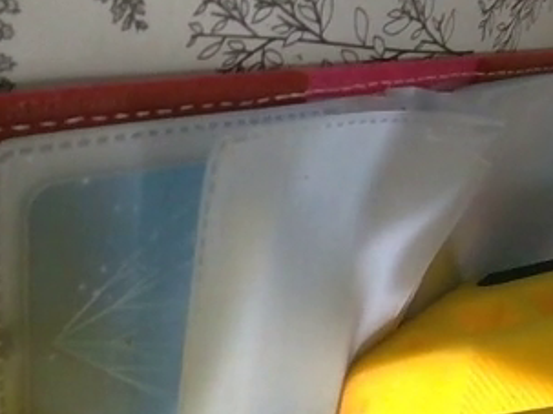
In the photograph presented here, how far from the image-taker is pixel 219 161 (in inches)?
3.44

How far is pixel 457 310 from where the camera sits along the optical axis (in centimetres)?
13.4

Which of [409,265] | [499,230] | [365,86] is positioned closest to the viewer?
[365,86]

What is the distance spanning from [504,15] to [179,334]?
8.1 cm

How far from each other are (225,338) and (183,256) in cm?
1.7

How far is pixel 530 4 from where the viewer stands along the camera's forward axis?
134 mm

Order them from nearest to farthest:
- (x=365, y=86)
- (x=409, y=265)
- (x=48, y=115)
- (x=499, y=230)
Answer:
(x=48, y=115)
(x=365, y=86)
(x=409, y=265)
(x=499, y=230)

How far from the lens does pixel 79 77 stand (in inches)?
2.97

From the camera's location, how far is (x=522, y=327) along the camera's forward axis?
124mm

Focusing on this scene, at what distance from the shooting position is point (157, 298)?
0.087 meters

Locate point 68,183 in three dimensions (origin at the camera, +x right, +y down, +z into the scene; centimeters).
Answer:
(-2.2, -0.2, 7.4)

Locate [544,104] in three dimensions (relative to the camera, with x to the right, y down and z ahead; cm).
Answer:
(5.1, -1.9, 14.5)

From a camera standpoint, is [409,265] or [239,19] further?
[409,265]

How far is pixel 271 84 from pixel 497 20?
56mm

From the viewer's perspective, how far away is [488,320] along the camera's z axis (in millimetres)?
131

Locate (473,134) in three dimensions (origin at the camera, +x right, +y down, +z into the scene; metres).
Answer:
(0.033, -0.012, 0.127)

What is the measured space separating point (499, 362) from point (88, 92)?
3.29 inches

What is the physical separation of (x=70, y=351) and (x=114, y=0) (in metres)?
0.040

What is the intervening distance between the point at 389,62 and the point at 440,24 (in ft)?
0.047

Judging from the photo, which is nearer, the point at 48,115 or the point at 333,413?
the point at 48,115

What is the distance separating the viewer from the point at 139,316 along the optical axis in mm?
86

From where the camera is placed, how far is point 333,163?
10.2cm

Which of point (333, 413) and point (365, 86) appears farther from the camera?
point (333, 413)
